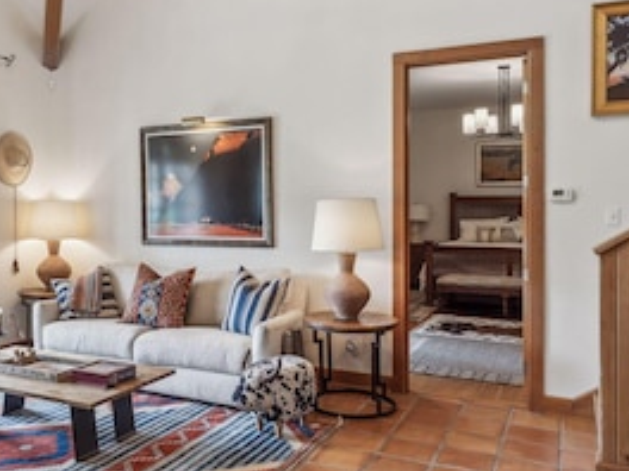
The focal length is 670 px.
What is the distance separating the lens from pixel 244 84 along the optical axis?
200 inches

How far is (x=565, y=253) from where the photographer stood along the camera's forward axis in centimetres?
437

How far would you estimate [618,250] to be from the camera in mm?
3157

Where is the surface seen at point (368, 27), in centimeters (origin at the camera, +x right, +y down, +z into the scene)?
(34, -146, 472)

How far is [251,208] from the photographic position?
5.09m

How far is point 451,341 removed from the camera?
631cm

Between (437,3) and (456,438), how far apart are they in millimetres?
2743

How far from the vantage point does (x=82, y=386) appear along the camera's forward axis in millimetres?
3267

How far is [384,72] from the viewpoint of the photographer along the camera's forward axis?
15.4ft

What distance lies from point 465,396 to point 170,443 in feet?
6.86

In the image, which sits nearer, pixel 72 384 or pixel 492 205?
pixel 72 384

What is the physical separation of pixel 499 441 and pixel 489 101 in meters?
6.44

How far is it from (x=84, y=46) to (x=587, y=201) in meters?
4.20

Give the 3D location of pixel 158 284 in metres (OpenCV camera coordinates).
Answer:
(-1.15, 0.35, 4.72)

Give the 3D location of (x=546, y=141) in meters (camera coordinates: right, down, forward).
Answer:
(1.39, -0.59, 4.37)

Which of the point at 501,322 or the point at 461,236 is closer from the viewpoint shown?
the point at 501,322

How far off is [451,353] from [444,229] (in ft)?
14.5

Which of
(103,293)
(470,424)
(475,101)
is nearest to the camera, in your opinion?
(470,424)

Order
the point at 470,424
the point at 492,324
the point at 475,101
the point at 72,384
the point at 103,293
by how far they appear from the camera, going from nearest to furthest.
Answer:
the point at 72,384 < the point at 470,424 < the point at 103,293 < the point at 492,324 < the point at 475,101

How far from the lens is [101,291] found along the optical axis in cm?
493

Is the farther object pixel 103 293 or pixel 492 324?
pixel 492 324

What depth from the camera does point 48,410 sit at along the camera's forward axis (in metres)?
3.95

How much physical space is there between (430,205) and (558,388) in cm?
576
